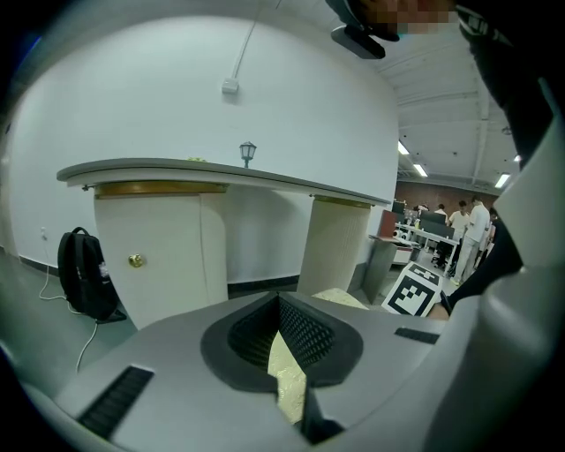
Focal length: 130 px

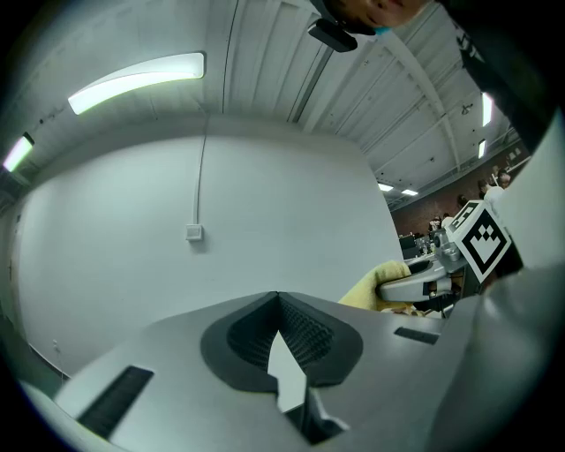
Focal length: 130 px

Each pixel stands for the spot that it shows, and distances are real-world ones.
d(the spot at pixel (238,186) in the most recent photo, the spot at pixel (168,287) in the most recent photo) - 72.8 cm
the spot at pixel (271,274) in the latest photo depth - 73.8 cm
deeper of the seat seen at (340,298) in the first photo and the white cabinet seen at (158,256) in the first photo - The seat
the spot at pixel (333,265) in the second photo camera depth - 88.0 cm
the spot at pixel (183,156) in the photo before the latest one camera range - 55.3 cm
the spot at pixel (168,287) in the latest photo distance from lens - 54.2 cm
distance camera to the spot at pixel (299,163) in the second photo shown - 107.8 cm
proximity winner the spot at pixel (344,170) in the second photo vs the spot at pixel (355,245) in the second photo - The spot at pixel (355,245) in the second photo
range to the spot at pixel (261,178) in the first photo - 24.3 cm
